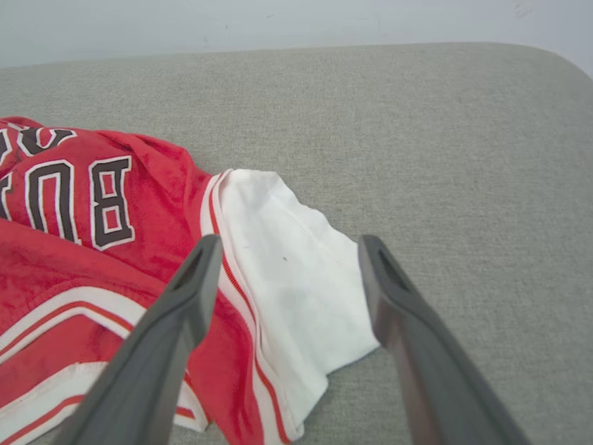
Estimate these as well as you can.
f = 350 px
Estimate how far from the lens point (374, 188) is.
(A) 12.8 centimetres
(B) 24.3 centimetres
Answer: B
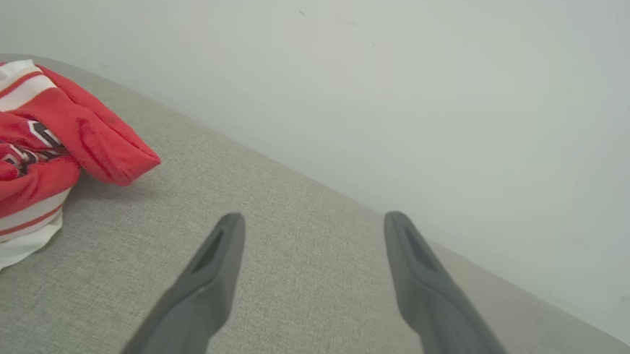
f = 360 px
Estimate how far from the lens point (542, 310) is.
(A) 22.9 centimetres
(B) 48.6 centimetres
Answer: B
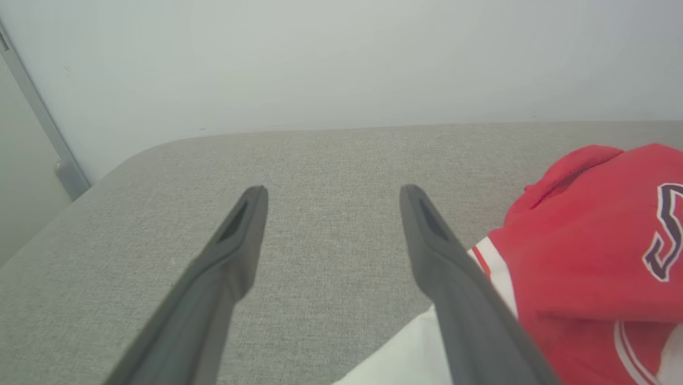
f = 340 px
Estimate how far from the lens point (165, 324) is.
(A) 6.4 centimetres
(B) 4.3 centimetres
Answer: A
